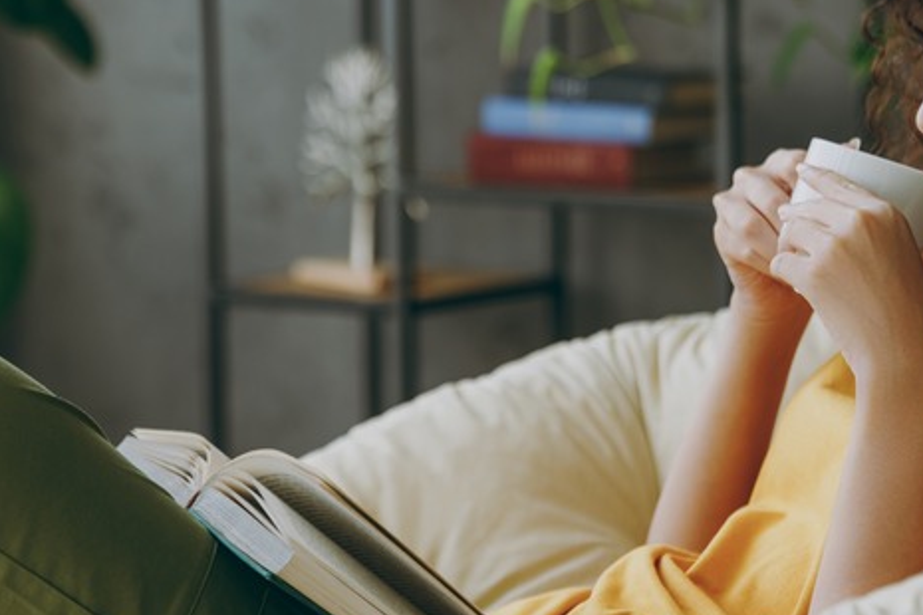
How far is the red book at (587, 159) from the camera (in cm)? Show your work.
Edge pixels: (467, 155), (709, 168)
Actual size ≈ 33.2 cm
Size in pixels = √((709 − 467)² + (168 − 155)²) = 242 px
Focal length ≈ 1880 px
Depth = focal length × actual size / size in pixels = 1880 × 33.2 / 242 = 257.9 cm
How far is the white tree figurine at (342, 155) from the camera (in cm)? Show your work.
Edge pixels: (355, 45), (341, 289)
Actual size ≈ 36.9 cm
Size in pixels = √((355 − 341)² + (289 − 45)²) = 244 px
Depth = focal length × actual size / size in pixels = 1880 × 36.9 / 244 = 284.3 cm
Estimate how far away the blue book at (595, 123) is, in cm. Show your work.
Edge pixels: (479, 114), (709, 129)
Actual size ≈ 31.4 cm
Size in pixels = √((709 − 479)² + (129 − 114)²) = 230 px
Depth = focal length × actual size / size in pixels = 1880 × 31.4 / 230 = 256.7 cm
